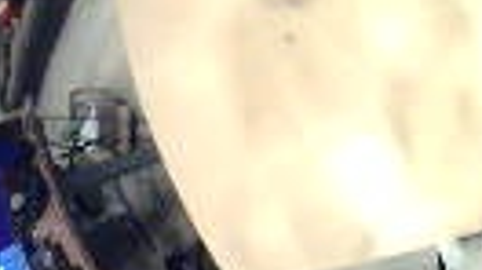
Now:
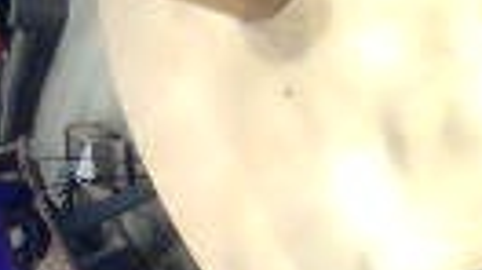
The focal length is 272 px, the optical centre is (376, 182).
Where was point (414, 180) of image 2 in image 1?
[413, 135]
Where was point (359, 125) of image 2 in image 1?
[362, 77]
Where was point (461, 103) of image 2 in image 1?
[464, 61]
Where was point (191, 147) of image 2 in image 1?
[196, 97]
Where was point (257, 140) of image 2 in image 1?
[261, 89]
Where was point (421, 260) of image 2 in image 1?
[415, 219]
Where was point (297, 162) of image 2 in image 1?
[298, 112]
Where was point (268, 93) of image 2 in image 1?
[275, 43]
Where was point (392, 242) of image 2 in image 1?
[387, 198]
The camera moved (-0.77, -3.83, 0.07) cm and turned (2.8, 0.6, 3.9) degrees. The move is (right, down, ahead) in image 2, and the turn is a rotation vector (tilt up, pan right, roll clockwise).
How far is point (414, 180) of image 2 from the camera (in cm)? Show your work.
Same point in image 1: (413, 135)
Lens distortion: small
Without the rotation = (413, 135) rotated by (-2.8, -0.6, -3.9) degrees = (407, 146)
Shift in y = 146 - 180 = -34 px
Pixels from centre = 146 - 182 = -36 px
Depth = (focal length * move down - pixels from centre * move ahead) / shift = (272 * (-3.83) - (-36) * 0.07) / (-34) = (-1041.76 - (-2.52)) / (-34) = -1039.24 / (-34) = 30.6 cm
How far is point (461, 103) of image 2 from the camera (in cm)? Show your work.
Same point in image 1: (464, 61)
Lens distortion: too large to triangulate
Depth by eye: about 26.8 cm
